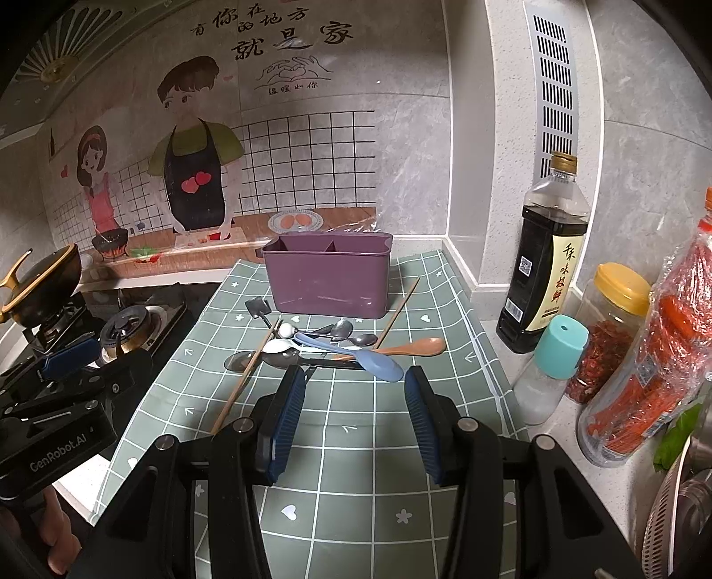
Operator: Distance of the spot at (192, 352) from the lens, in metres?
Robot: 0.350 m.
Operator: How far back from the lens is the spot at (235, 121), in metres?
Robot: 0.418 m.
Operator: Which one is farther, camera-wise: the spot at (240, 272) or the spot at (281, 493)?
Robot: The spot at (240, 272).
